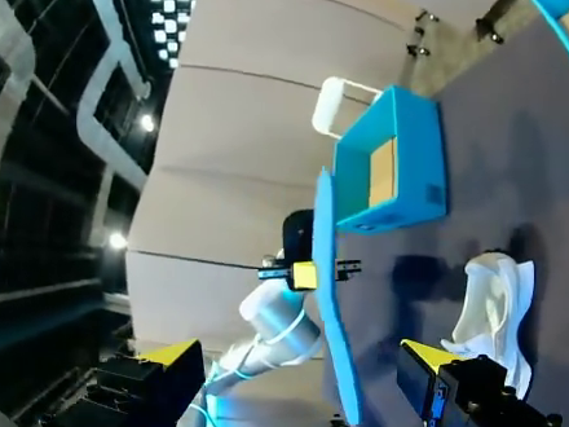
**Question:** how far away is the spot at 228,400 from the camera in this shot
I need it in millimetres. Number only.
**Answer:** 1741

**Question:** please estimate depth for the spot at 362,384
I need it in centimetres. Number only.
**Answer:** 68.3

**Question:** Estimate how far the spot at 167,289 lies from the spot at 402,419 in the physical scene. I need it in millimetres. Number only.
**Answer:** 1642

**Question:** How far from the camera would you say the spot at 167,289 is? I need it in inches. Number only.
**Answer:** 66.6

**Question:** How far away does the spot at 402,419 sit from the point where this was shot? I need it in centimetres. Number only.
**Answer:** 46.2

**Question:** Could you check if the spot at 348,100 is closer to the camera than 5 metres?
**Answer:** yes

